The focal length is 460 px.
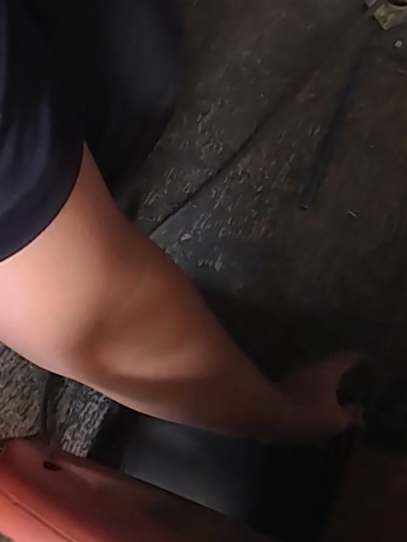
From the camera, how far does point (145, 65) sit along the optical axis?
23.8 centimetres

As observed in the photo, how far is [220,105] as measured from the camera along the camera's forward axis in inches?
27.20

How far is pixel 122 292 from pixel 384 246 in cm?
49.2

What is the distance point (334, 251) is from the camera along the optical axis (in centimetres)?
63.8

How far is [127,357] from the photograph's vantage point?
0.275 metres

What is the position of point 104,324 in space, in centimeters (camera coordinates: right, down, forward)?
(-5.6, 3.0, 25.1)

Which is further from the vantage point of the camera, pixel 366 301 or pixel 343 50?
pixel 343 50

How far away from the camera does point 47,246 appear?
19.6 centimetres

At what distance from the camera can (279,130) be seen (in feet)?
2.251

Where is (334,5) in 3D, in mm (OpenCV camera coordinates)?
(196, -411, 758)

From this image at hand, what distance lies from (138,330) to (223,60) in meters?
0.572

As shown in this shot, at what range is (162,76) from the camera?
0.838 ft

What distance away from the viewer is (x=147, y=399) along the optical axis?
308 mm

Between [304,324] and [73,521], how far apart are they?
18.02 inches

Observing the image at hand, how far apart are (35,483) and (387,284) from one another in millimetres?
551

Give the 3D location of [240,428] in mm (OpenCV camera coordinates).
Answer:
(28, 130, 384)

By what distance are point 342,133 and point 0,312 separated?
594 mm

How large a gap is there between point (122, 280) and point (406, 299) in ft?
1.605

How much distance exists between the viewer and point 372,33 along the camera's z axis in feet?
2.432
